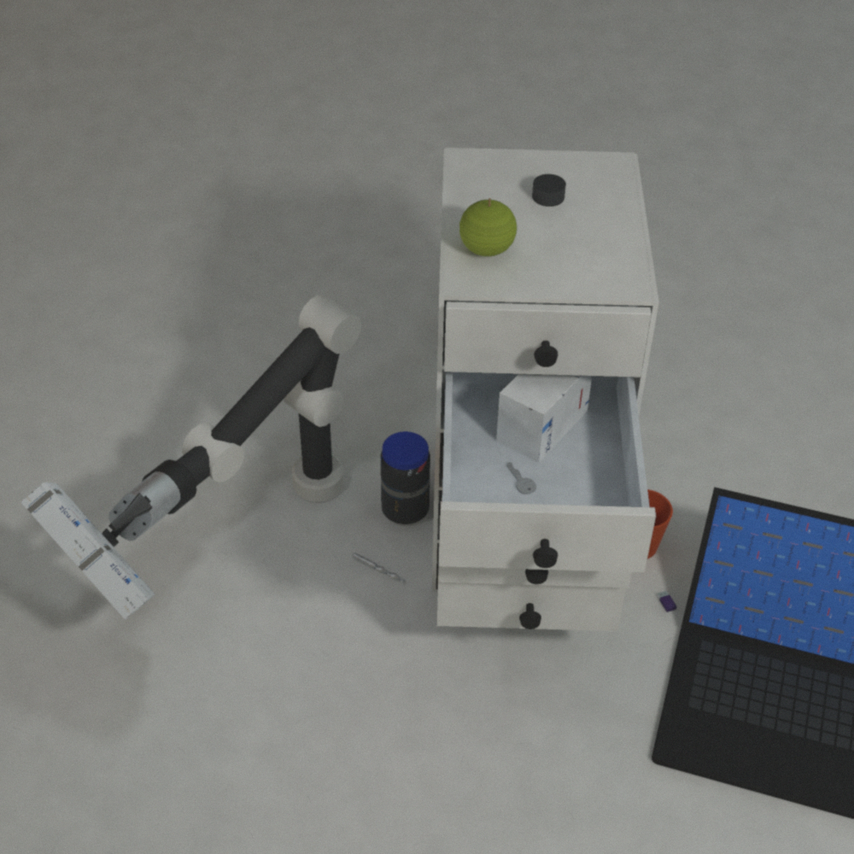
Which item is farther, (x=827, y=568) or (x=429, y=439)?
(x=429, y=439)

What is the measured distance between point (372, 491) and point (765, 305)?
2.658 feet

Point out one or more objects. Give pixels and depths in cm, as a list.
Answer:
- laptop [767,656]: 180.7 cm
- jar [405,477]: 190.2 cm

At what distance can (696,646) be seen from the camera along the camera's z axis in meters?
1.82

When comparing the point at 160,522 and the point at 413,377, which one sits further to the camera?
the point at 413,377

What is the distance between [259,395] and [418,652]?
0.41 meters

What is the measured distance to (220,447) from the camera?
1.83m

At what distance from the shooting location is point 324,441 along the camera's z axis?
1943 mm

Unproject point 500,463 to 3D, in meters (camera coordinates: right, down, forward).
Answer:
(0.089, 0.044, 1.619)

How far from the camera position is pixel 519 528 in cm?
145.7

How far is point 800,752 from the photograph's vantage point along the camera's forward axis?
1.70m

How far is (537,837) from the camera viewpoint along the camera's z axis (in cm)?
162.9

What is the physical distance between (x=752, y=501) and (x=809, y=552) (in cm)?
10.0

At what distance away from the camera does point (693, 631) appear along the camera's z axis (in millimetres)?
1835

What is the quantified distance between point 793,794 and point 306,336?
2.834 feet

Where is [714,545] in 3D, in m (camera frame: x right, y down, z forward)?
(0.388, 0.160, 1.812)

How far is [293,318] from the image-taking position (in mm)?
2306

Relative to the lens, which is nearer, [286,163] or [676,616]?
[676,616]
